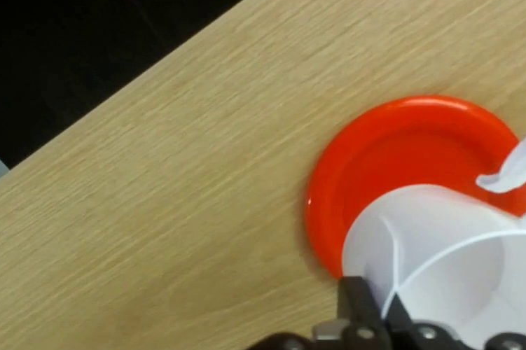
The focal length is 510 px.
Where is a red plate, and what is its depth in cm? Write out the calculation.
Location: (431, 140)
Edge pixels: (305, 209), (516, 138)
Apparent size = sqrt((516 - 305)^2 + (209 - 138)^2) = 223 px
Actual size ≈ 13.0 cm
Distance from the camera = focal length * actual size / apparent size = 510 * 13.0 / 223 = 29.7 cm
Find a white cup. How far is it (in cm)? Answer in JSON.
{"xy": [487, 273], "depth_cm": 20.3}
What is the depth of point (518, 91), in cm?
29.6
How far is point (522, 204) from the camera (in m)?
0.316
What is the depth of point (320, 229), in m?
0.332
